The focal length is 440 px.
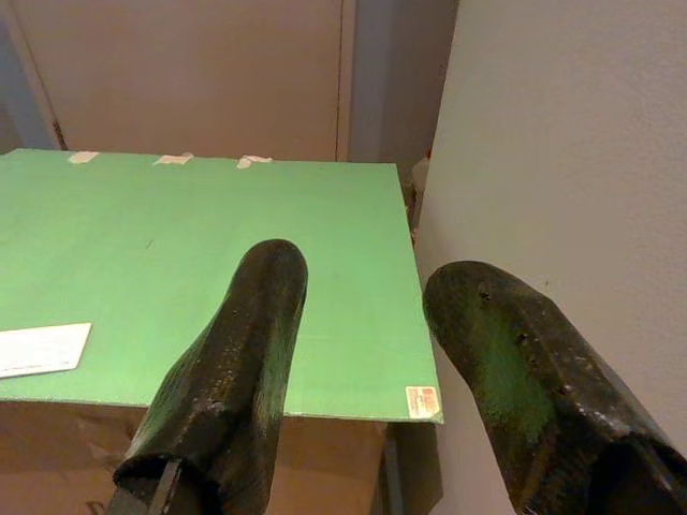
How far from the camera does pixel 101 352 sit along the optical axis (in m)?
0.34

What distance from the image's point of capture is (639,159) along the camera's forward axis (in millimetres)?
193

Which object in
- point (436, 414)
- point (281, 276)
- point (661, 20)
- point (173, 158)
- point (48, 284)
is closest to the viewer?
point (281, 276)

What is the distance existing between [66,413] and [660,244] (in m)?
0.41

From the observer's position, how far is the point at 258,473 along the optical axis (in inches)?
2.54

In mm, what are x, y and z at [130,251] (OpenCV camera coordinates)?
(-228, -4, 453)

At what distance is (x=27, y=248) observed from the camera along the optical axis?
0.45m

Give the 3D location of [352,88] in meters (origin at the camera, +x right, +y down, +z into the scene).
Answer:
(0.014, -0.466, 1.213)

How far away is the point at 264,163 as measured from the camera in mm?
659

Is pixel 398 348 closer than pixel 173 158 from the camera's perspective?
Yes

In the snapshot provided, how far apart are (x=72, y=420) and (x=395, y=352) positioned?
26.4 centimetres

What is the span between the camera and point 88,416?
343mm

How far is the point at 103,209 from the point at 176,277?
187mm

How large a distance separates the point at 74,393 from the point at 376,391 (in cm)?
21.9

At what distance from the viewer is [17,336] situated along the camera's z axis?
35.1 centimetres

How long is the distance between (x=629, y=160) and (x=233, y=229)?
396mm

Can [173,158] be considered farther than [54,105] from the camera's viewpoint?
No

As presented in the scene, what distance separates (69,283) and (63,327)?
0.209ft

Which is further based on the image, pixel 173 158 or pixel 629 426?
pixel 173 158

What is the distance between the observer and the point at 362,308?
0.39 meters

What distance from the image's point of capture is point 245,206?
0.54 meters

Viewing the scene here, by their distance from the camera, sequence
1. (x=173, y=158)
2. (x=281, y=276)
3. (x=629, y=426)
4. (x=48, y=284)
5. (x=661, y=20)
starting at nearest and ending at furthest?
(x=629, y=426) → (x=281, y=276) → (x=661, y=20) → (x=48, y=284) → (x=173, y=158)

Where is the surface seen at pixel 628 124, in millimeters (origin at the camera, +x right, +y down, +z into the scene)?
(129, -60, 200)
